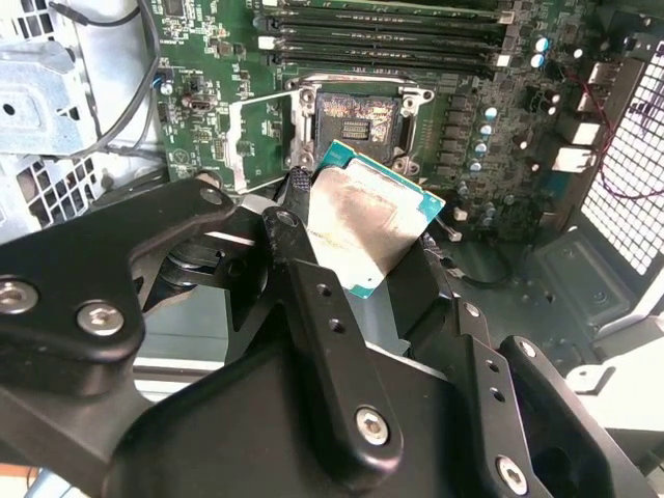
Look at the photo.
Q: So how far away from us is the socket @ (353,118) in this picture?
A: Somewhere near 29.2 cm.
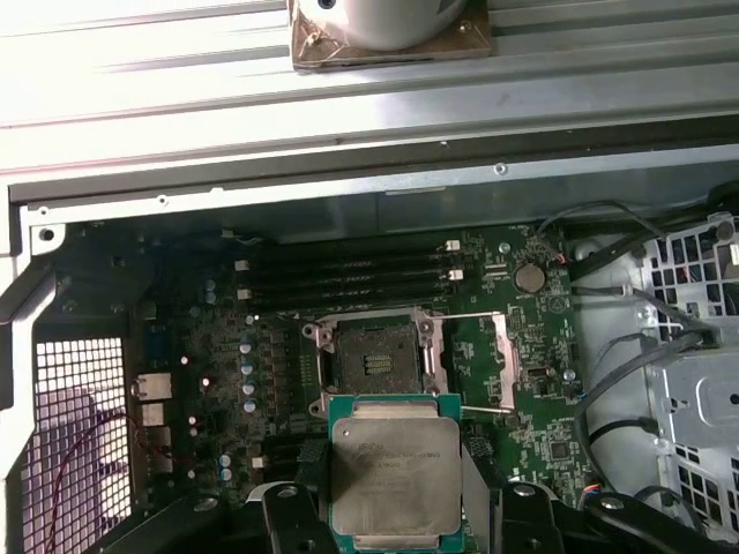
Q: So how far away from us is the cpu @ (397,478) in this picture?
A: Somewhere near 15.7 cm.
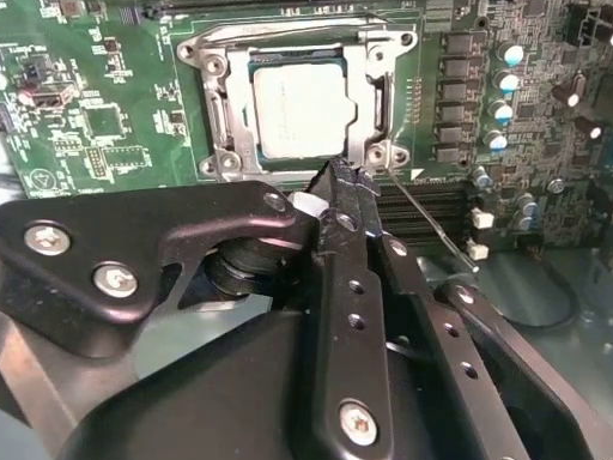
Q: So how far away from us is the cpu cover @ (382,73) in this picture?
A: Somewhere near 20.6 cm.
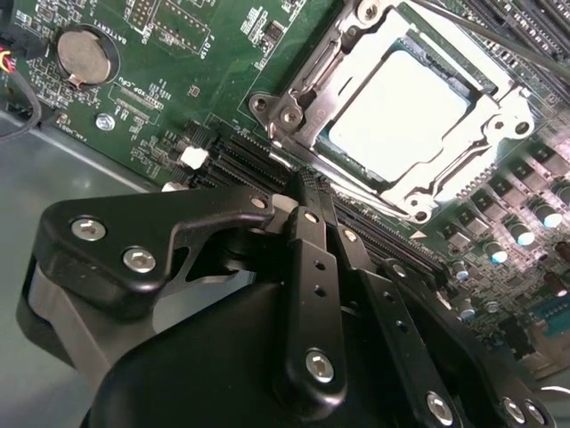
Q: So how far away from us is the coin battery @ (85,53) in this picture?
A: Somewhere near 13.3 cm.
